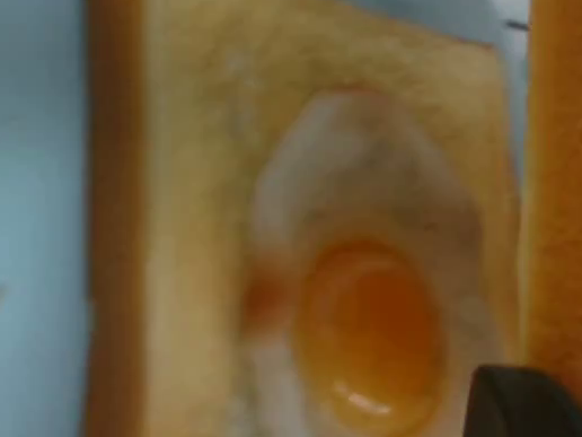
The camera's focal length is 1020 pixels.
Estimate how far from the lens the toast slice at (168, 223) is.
About 0.172 meters
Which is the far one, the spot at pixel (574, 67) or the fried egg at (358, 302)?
The fried egg at (358, 302)
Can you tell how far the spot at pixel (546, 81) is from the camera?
About 0.114 meters
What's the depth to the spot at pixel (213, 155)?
About 0.180 meters
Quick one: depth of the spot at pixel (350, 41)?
About 0.210 meters
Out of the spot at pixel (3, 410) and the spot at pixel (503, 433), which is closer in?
The spot at pixel (503, 433)
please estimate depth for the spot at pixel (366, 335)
About 0.199 meters
